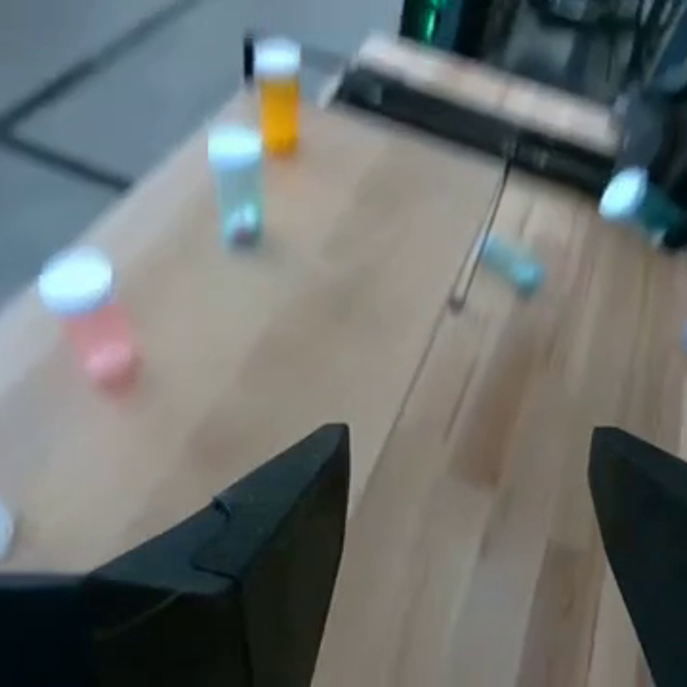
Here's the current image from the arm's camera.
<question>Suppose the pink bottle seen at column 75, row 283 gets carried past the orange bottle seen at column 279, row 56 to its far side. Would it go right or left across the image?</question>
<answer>right</answer>
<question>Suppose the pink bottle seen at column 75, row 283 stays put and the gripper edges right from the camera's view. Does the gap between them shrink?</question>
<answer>no</answer>
